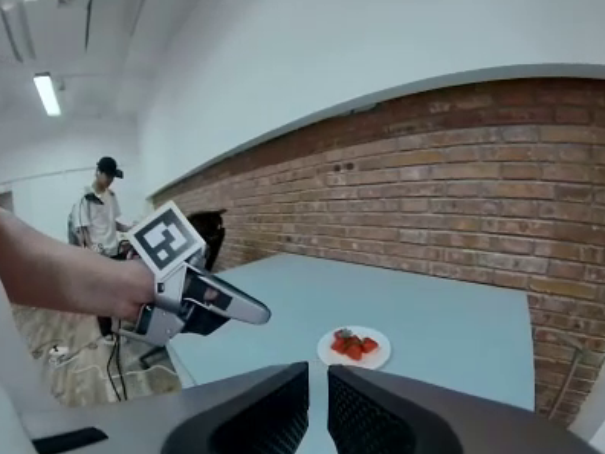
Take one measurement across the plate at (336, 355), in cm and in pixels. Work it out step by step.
Real span ≈ 15.4 cm
Edges: (318, 342), (391, 350)
Span in pixels = √((391 - 318)² + (350 - 342)²) = 73 px
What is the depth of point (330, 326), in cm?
55.8
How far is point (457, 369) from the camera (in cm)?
35.9
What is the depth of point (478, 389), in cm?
30.4
